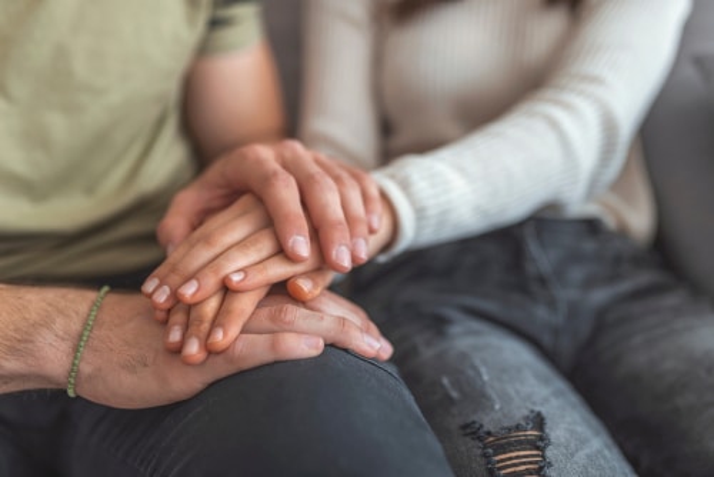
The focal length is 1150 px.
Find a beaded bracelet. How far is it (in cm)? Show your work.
Location: (84, 340)
Endpoints: (67, 394), (103, 286)
Size in the image = √((103 - 67)² + (394 - 286)²) = 114 px
Real size ≈ 6.5 cm
Distance from the camera = focal length × real size / size in the image = 1150 × 6.5 / 114 = 65.6 cm
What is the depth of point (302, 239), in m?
0.676
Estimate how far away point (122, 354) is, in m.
0.648
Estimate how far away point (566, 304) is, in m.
0.810
